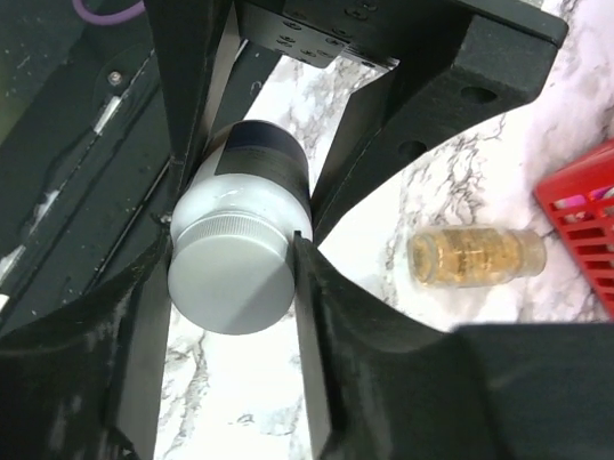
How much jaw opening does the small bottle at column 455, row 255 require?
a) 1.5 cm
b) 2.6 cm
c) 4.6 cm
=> c)
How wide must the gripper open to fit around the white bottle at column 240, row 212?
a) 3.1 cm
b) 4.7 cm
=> b)
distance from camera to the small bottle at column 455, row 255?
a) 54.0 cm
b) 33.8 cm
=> b)
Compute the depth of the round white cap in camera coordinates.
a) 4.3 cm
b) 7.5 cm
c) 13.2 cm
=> c)
